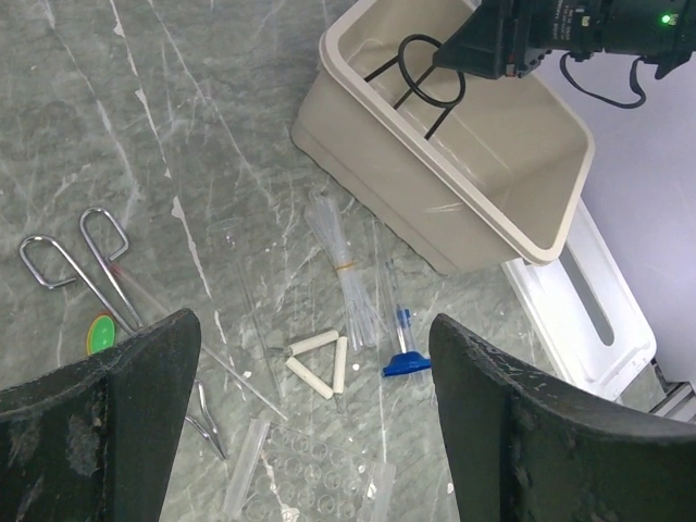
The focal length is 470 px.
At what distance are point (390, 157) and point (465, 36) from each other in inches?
5.27

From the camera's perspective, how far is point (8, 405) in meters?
0.072

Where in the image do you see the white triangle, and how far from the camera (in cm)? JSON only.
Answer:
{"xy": [319, 364], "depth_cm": 45.1}

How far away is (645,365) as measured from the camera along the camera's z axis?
0.702 meters

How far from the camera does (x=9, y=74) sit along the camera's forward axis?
391 mm

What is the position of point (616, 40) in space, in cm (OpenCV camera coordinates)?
(20.5, -16.9, 36.5)

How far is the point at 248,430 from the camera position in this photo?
0.401m

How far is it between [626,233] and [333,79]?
0.591 m

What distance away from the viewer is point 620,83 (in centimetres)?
71.1

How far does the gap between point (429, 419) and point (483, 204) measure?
231 mm

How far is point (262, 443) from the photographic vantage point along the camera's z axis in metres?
0.402

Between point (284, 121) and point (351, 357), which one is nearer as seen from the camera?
point (351, 357)

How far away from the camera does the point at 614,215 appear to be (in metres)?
0.764

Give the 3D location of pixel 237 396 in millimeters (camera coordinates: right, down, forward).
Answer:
(-97, 118, 405)

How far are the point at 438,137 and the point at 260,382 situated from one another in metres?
0.388

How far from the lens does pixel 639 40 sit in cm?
35.3

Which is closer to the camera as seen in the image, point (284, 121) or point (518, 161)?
point (284, 121)

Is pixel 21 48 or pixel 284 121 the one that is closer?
pixel 21 48
